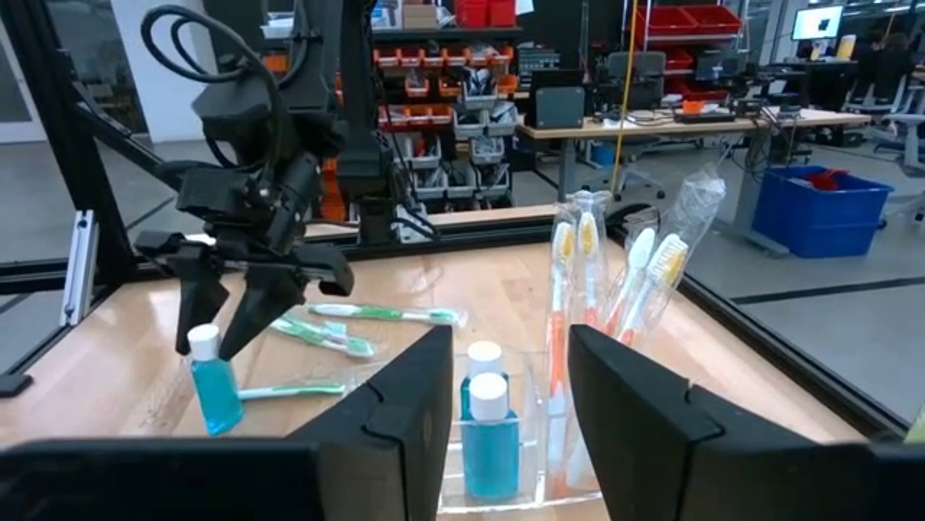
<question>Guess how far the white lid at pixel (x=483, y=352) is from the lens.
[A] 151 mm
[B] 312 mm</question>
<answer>B</answer>
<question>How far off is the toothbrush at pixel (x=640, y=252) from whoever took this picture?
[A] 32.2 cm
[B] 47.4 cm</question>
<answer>A</answer>
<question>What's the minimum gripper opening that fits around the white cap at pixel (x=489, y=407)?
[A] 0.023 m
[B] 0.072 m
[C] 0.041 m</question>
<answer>A</answer>
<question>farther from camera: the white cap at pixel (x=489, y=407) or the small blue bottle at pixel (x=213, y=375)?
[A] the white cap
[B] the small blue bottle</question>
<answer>B</answer>
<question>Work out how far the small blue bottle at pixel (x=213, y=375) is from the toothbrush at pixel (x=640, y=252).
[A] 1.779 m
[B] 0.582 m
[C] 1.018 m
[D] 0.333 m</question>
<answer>D</answer>
